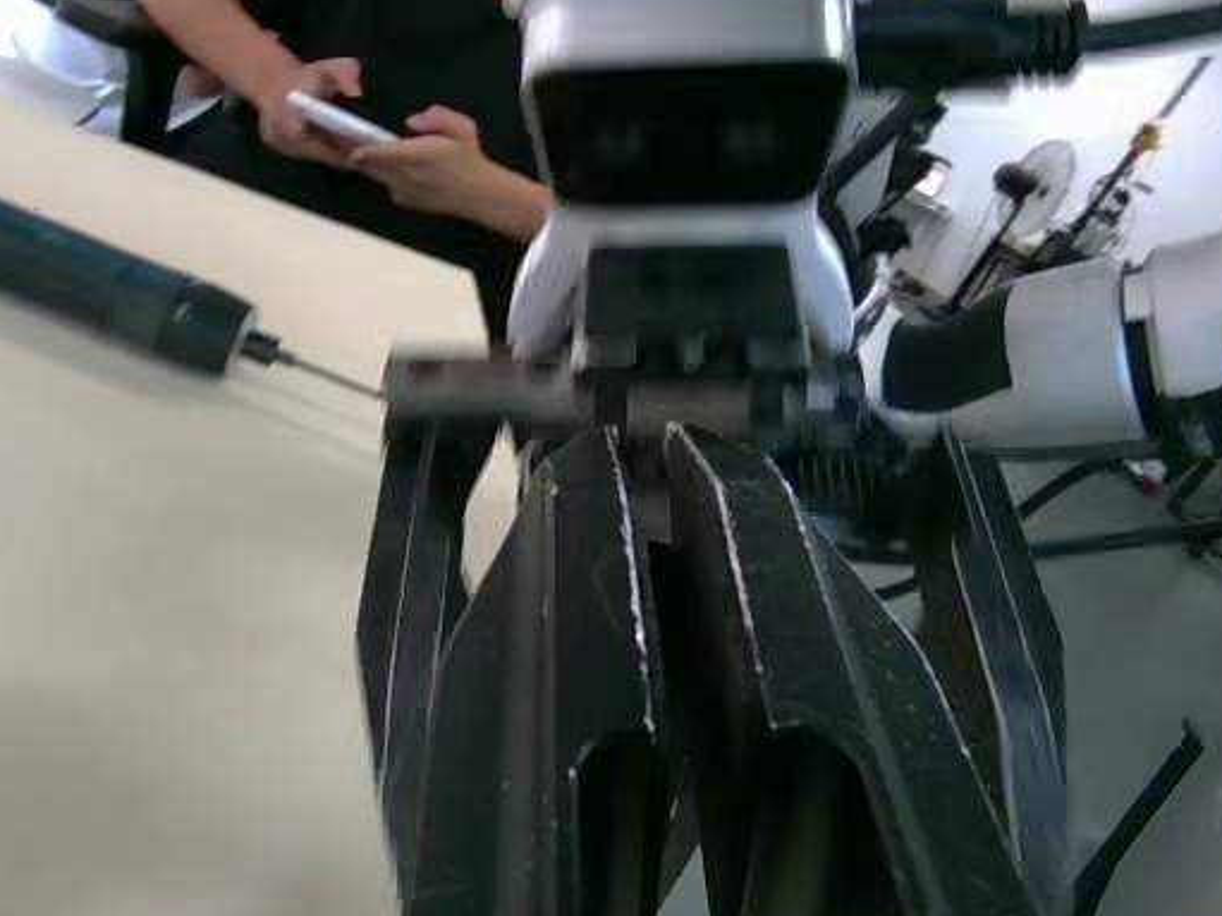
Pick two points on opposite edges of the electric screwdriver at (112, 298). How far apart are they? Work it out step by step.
Real span ≈ 3.8 cm
Edges: (100, 328), (131, 253)
Apparent span = √((131 - 100)² + (328 - 253)²) = 81 px
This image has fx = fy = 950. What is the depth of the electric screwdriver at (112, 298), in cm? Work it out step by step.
Distance from the camera = focal length × real span / apparent span = 950 × 3.8 / 81 = 44.6 cm
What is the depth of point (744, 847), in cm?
6.3
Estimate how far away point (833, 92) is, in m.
0.12
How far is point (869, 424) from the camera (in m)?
0.14
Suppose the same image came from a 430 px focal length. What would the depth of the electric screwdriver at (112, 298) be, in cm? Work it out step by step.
Distance from the camera = focal length × real span / apparent span = 430 × 3.8 / 81 = 20.2 cm
